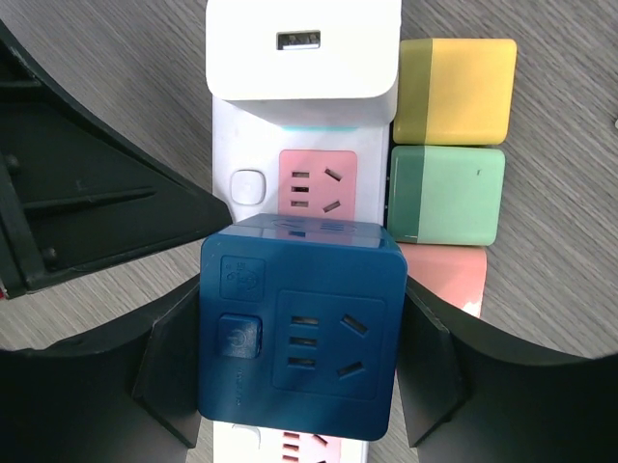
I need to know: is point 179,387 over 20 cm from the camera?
no
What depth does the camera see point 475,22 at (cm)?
16.6 cm
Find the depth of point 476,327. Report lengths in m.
0.087 m
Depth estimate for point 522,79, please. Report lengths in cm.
16.5 cm
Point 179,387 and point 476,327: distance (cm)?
7.6 cm
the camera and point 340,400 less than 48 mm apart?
no
